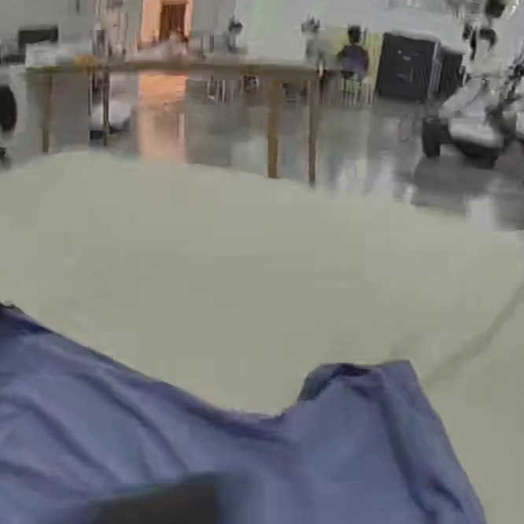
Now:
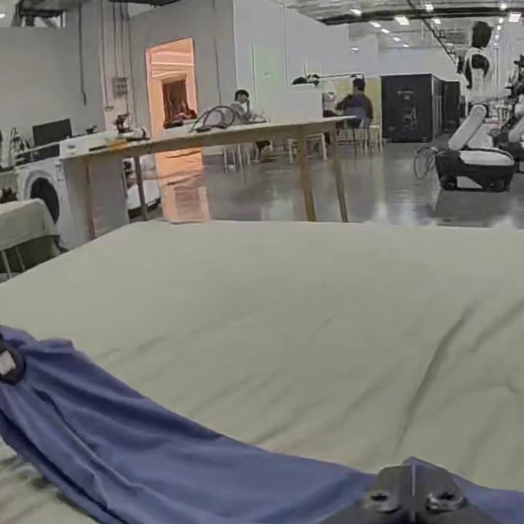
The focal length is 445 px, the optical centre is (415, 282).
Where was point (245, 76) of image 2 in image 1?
[245, 8]
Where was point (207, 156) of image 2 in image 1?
[190, 83]
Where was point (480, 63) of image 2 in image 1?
[488, 35]
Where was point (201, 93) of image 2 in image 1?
[197, 18]
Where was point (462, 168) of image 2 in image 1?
[448, 138]
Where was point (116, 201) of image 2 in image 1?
[78, 119]
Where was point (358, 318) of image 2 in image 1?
[256, 329]
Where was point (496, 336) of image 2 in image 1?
[431, 393]
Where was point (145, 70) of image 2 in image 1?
out of view
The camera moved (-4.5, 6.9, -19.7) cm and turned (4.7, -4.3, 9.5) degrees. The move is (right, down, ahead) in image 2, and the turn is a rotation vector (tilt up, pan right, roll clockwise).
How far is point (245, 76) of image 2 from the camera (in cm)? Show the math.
In image 1: (245, 8)
Lens distortion: too large to triangulate
Estimated depth ~ 658.0 cm
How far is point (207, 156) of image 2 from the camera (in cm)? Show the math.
In image 1: (190, 83)
Lens distortion: too large to triangulate
Estimated depth ~ 700.9 cm
